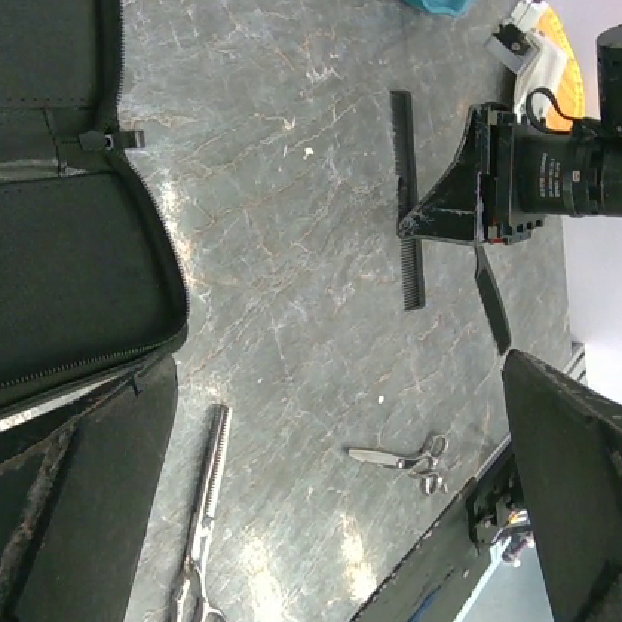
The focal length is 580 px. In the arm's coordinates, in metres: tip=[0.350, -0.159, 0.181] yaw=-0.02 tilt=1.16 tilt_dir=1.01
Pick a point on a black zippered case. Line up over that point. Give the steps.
Black zippered case: pixel (21, 273)
Where the gripper would land: (71, 339)
Gap right in the picture ≈ -0.019 m
Gap up in the picture ≈ 0.028 m
Picture right, in the arm's axes = (cos(yaw), sin(yaw)) = (cos(-0.02), sin(-0.02)) = (1.000, -0.020)
Picture up, in the arm's axes = (-sin(yaw), cos(yaw)) = (0.020, 1.000)
Move = gap right × picture right + gap up × picture up = -0.019 × (1.000, -0.020) + 0.028 × (0.020, 1.000) = (-0.018, 0.028) m
Goal = tip + move = (0.350, -0.159) + (-0.018, 0.028) = (0.332, -0.131) m
Distance to move = √((-0.018)² + 0.028²) = 0.033 m
Lined up before moving (within 0.02 m)? 0.033 ≥ 0.02, so no
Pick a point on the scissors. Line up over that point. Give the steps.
Scissors: pixel (199, 603)
Where the gripper would land: (71, 339)
Gap right in the picture ≈ 0.088 m
Gap up in the picture ≈ -0.156 m
Picture right, in the arm's axes = (cos(yaw), sin(yaw)) = (cos(-0.02), sin(-0.02)) = (1.000, -0.020)
Picture up, in the arm's axes = (-sin(yaw), cos(yaw)) = (0.020, 1.000)
Move = gap right × picture right + gap up × picture up = 0.088 × (1.000, -0.020) + (-0.156) × (0.020, 1.000) = (0.085, -0.158) m
Goal = tip + move = (0.350, -0.159) + (0.085, -0.158) = (0.435, -0.317) m
Distance to move = √(0.085² + (-0.158)²) = 0.179 m
Lined up before moving (within 0.02 m)? 0.179 ≥ 0.02, so no
